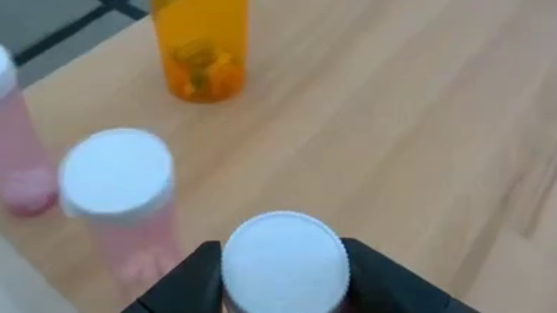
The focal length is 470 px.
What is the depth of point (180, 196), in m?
0.18
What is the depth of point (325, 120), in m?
0.21
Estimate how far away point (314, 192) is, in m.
0.18
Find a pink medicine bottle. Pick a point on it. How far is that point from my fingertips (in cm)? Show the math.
Where the fingertips would meet: pixel (277, 263), depth ≈ 11.0 cm
Pink medicine bottle: pixel (285, 257), depth ≈ 9.6 cm
Ahead = object depth − fingertip depth = 9.6 − 11.0 = -1.4 cm
Right of the fingertips ≈ 0.0 cm
Down from the fingertips ≈ -0.4 cm
Distance = √(ahead² + right² + down²) = √((-1.4)² + 0.0² + (-0.4)²) = 1.5 cm
